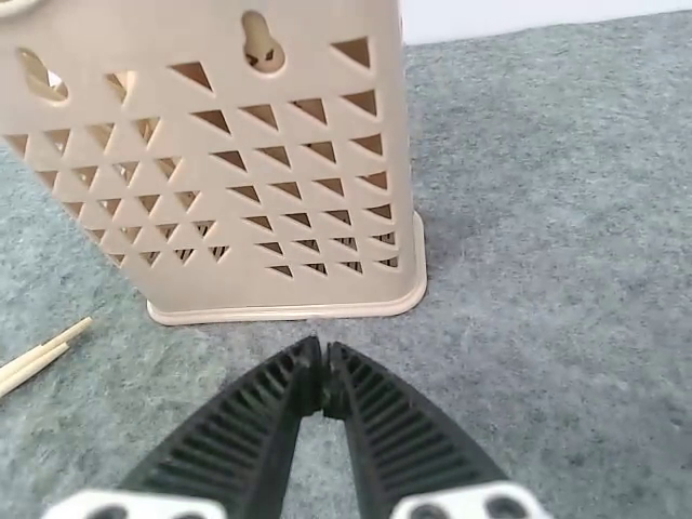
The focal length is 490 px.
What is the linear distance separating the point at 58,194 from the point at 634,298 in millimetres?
237

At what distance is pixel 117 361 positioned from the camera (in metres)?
0.234

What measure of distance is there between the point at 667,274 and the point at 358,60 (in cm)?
17.2

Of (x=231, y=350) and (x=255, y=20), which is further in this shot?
(x=231, y=350)

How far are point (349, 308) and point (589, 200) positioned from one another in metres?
0.137

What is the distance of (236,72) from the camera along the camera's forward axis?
141 millimetres

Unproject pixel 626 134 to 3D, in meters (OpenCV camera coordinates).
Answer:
(0.155, -0.072, 0.281)

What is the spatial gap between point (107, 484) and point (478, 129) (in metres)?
0.270

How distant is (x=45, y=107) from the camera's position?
15.3 cm

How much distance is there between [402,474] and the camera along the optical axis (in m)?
0.085

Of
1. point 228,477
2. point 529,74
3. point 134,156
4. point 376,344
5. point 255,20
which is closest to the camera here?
point 228,477

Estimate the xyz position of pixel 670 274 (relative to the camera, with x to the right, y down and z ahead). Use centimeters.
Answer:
(14.0, 0.6, 21.8)

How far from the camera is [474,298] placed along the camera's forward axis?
0.225m

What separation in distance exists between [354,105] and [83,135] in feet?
0.294

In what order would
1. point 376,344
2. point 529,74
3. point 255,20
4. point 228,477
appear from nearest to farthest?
point 228,477, point 255,20, point 376,344, point 529,74

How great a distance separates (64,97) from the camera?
15.2 centimetres

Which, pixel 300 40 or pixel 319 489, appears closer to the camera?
pixel 300 40

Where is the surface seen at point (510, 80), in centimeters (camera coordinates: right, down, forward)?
(10.5, -12.3, 33.4)

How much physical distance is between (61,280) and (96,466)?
12.1 cm

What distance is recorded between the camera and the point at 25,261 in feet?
0.960

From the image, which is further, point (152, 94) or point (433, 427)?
point (152, 94)

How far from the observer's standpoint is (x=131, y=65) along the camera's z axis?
0.462 ft

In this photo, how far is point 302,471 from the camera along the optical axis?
0.613 ft
